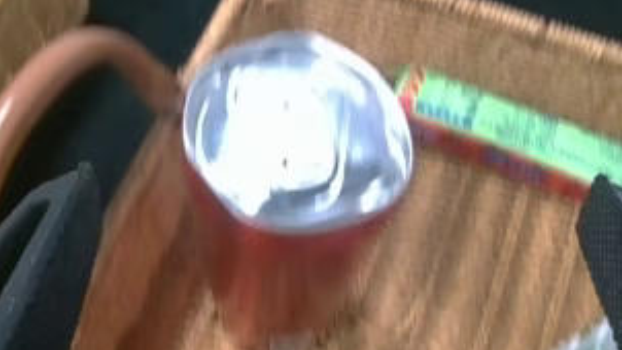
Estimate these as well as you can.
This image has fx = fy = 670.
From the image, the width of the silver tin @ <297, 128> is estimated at 5.2cm.
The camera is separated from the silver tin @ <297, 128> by 15.9cm.
